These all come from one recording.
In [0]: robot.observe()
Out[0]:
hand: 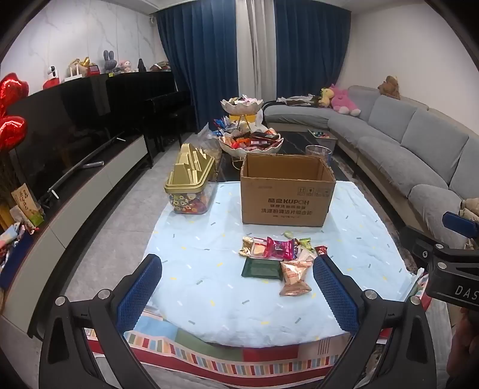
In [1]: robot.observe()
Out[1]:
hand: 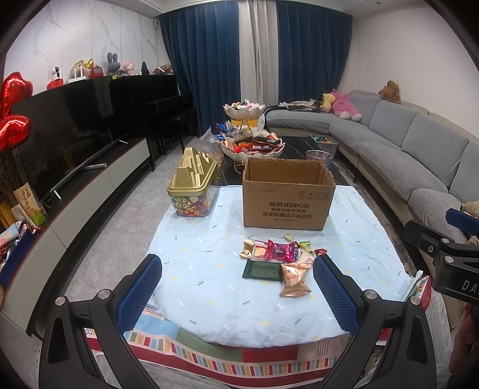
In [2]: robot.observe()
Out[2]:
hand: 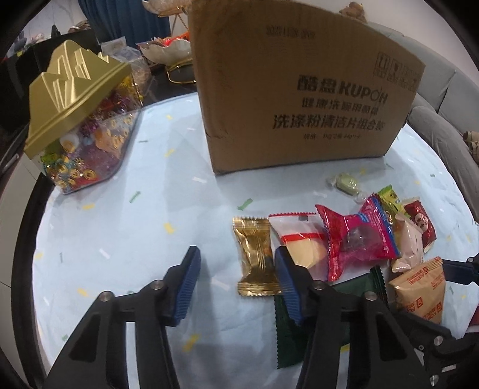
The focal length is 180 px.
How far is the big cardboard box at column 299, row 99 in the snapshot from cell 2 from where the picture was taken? The camera is 114 millimeters from the big cardboard box at column 299, row 99 in the snapshot from cell 2.
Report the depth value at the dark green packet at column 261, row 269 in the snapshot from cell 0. 390 millimeters.
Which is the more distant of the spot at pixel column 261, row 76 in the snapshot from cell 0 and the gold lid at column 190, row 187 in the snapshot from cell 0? That would be the spot at pixel column 261, row 76 in the snapshot from cell 0.
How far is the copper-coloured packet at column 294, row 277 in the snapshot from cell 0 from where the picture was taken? I'd say 331 millimeters.
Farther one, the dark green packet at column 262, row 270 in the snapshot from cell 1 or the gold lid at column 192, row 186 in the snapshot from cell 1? The gold lid sits farther back.
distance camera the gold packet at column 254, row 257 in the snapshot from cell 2 Its depth is about 124 millimeters.
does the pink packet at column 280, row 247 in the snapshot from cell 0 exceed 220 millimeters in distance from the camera Yes.
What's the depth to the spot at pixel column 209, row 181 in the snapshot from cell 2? Depth: 170 millimeters.
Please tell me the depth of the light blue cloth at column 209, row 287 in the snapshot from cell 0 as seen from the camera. Around 365 millimeters.
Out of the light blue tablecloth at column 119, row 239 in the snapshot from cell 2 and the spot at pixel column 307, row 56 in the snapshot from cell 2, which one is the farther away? The light blue tablecloth at column 119, row 239 in the snapshot from cell 2 sits farther back.
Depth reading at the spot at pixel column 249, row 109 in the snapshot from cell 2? It's about 118 millimeters away.
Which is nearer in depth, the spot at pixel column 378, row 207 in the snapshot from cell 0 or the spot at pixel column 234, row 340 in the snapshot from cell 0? Going with the spot at pixel column 234, row 340 in the snapshot from cell 0.
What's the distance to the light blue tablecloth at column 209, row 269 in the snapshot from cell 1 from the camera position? Looks like 413 millimeters.
